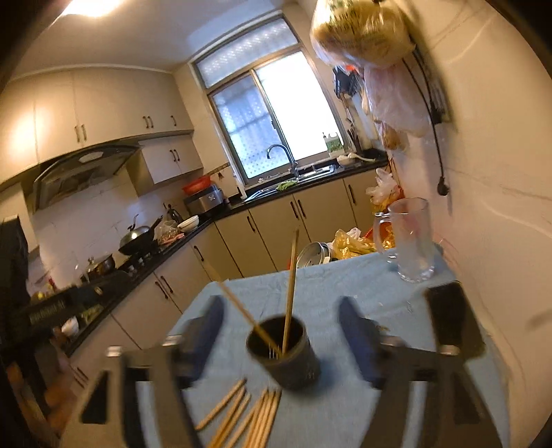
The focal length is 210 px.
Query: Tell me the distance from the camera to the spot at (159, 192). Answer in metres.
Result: 1.81
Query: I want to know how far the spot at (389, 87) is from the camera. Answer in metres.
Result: 0.41
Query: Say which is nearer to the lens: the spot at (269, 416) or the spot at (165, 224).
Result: spot at (269, 416)
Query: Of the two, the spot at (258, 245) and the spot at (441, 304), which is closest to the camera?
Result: spot at (441, 304)
